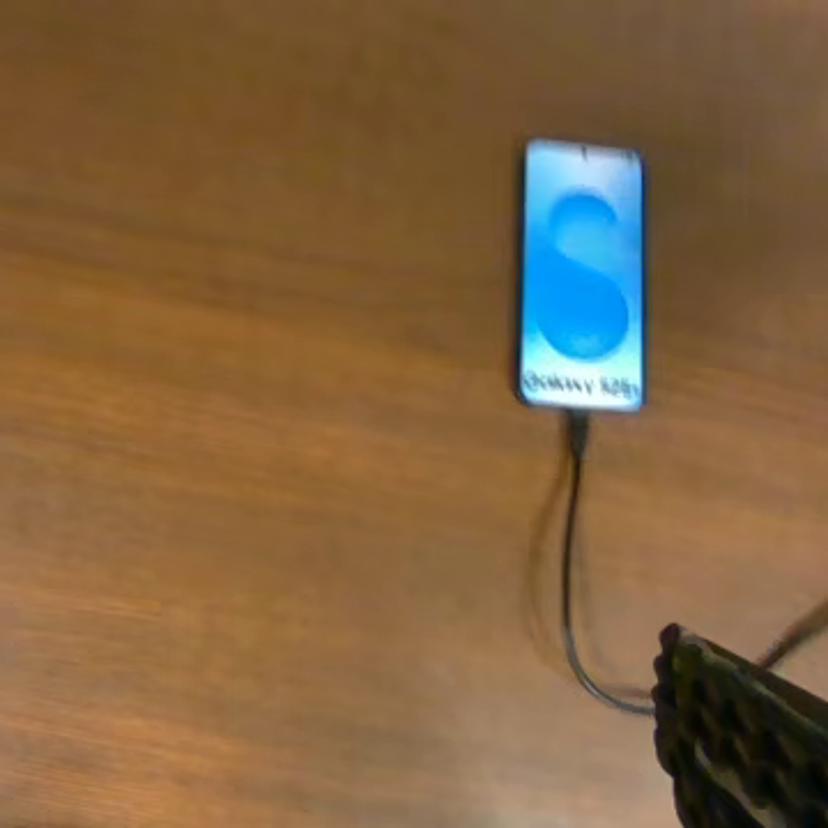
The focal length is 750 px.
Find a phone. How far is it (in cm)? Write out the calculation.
Position in the image: (580, 353)
Edges: (580, 409), (588, 147)
Size in pixels = sqrt((588 - 580)^2 + (409 - 147)^2) = 262 px
True size ≈ 15.8 cm
Depth = focal length * true size / size in pixels = 750 * 15.8 / 262 = 45.2 cm
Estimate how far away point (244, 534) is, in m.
0.40
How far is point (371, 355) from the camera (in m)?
0.42
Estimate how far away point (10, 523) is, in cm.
38.4
